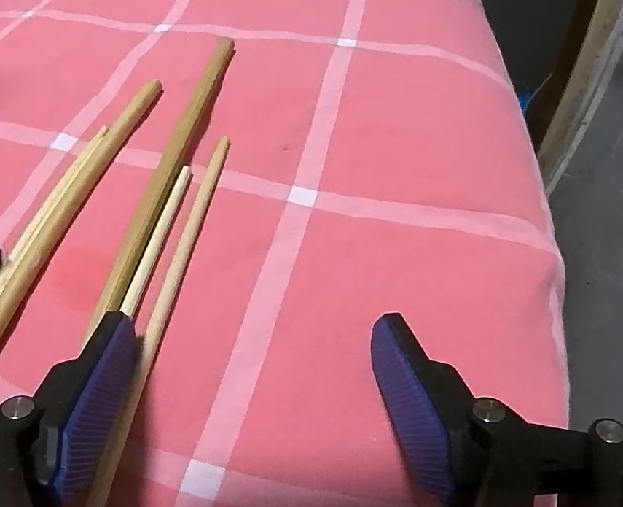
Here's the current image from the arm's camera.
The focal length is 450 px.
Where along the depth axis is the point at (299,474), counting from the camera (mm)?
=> 105 mm
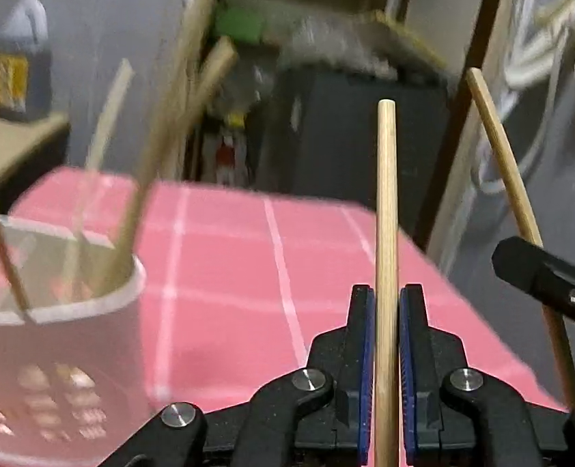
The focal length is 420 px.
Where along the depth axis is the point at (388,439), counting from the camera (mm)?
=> 99 mm
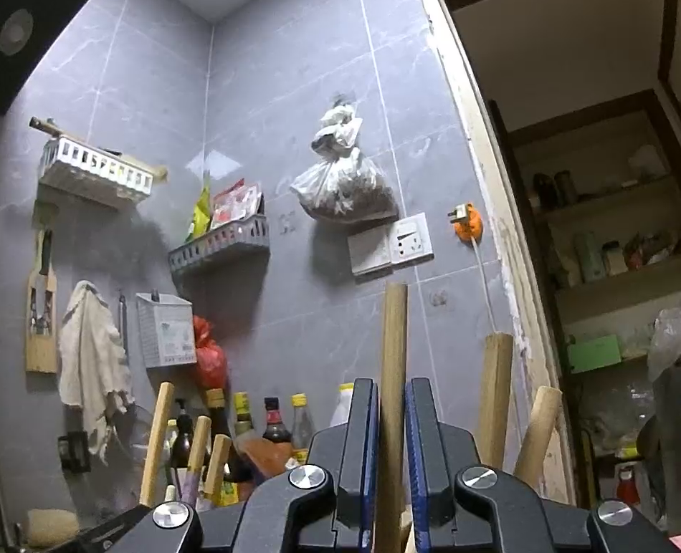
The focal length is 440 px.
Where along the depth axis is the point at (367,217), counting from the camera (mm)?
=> 861 mm
